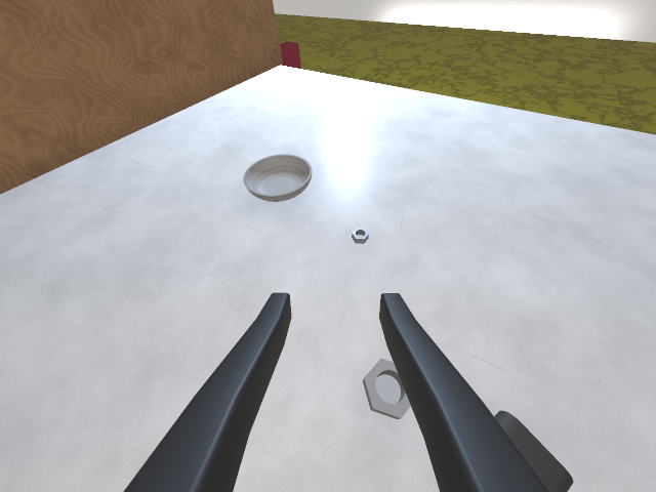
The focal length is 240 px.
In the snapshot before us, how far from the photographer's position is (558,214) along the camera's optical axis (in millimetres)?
275

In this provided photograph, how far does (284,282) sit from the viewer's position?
240 mm

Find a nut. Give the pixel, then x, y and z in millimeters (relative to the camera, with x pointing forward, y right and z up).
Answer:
[374, 397], at (162, 32, -102)

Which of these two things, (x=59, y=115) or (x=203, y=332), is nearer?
(x=203, y=332)

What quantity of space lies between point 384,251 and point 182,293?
0.687 feet

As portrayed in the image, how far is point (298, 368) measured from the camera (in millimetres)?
191

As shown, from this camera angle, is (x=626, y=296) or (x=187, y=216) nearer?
(x=626, y=296)

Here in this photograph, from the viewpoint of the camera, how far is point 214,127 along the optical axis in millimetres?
450

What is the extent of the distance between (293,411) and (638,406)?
0.784 feet

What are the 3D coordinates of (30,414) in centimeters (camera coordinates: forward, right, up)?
(18.1, -22.5, -12.7)

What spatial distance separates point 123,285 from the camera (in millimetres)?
247

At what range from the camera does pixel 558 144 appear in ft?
1.182

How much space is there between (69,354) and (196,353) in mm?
113

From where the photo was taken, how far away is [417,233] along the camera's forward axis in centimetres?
26.9

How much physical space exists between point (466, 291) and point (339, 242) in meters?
0.133

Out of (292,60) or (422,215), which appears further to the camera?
(292,60)

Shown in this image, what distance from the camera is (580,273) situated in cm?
22.9

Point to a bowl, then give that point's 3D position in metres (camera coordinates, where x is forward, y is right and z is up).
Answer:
[278,177], at (0.338, -0.070, 0.096)

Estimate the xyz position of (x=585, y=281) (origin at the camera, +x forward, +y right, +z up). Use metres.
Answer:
(0.224, 0.240, -0.033)
